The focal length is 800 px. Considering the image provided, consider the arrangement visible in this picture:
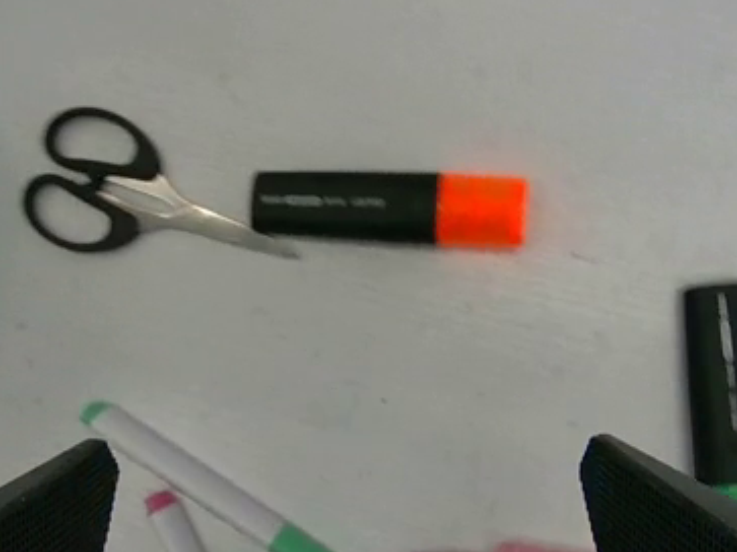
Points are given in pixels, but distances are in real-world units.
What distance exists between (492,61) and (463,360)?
11.7 centimetres

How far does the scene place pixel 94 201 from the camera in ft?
1.077

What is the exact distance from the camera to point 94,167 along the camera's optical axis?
0.330m

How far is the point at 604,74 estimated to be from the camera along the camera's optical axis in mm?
313

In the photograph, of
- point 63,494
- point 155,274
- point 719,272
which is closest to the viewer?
point 63,494

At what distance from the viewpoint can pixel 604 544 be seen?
0.136 metres

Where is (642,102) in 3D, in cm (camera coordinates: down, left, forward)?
(-6.5, -10.4, 31.1)

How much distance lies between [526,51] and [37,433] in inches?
9.84

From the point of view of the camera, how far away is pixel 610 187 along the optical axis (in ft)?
1.012

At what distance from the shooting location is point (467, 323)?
0.309m

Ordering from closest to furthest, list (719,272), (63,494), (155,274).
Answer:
(63,494) < (719,272) < (155,274)

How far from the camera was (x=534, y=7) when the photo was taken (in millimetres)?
319

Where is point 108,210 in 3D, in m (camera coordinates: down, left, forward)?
(-0.027, 0.106, 0.327)

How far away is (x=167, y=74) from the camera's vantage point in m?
0.334

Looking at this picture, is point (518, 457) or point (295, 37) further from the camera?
point (295, 37)

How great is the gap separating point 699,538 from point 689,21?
26.2 cm

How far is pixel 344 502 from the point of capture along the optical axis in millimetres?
307

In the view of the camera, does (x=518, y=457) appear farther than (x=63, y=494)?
Yes

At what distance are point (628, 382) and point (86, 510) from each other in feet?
0.729

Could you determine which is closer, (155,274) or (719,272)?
(719,272)

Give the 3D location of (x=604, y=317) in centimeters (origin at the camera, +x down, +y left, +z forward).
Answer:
(1.6, -8.9, 30.3)

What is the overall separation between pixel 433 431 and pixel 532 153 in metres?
0.114

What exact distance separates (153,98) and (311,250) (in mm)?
93
